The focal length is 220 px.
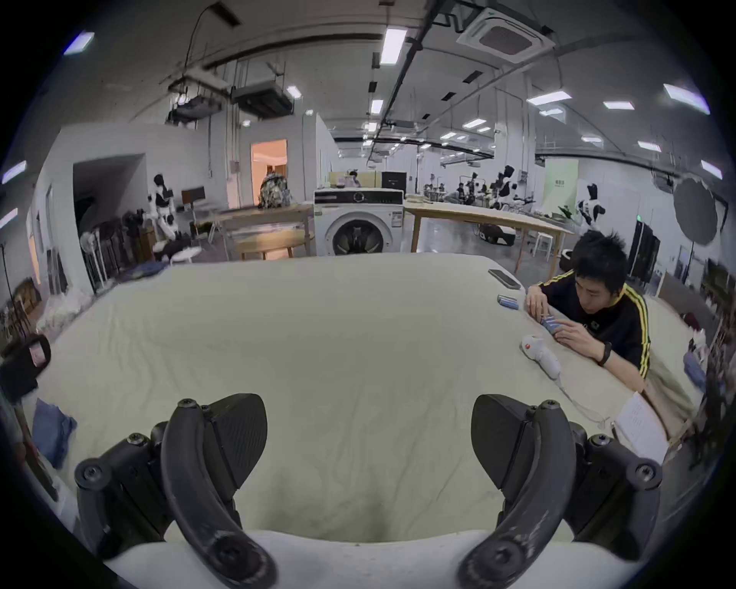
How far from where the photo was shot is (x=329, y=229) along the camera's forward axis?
4.600 feet

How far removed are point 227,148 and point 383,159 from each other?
16.955 feet

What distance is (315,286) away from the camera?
0.69 metres

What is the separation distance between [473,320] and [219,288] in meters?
0.84

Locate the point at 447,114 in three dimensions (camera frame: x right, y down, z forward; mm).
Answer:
(2878, -6509, 5757)

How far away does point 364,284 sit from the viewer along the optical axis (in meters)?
0.72

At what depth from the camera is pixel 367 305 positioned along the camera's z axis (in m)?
0.59

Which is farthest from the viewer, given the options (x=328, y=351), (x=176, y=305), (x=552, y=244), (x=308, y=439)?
(x=552, y=244)

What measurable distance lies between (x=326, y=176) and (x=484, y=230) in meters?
5.43

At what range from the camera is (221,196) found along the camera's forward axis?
4.67 m

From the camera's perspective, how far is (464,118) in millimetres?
5743

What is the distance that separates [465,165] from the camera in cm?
641.7

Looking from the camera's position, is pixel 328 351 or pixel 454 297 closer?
pixel 328 351

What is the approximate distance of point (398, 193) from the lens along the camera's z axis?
1318 millimetres

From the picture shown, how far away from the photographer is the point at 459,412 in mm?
306

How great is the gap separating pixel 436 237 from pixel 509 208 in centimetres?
161.1

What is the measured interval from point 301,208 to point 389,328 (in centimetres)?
122.6

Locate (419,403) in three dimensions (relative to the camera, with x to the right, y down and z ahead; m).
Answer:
(0.086, 0.182, 0.329)

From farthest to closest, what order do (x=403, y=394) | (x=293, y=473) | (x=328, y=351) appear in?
1. (x=328, y=351)
2. (x=403, y=394)
3. (x=293, y=473)

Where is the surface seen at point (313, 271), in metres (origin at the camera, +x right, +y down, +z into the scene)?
(-0.206, -0.089, 0.810)

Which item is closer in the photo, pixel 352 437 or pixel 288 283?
pixel 352 437

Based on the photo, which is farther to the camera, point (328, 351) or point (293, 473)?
point (328, 351)

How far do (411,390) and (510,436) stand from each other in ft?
1.00
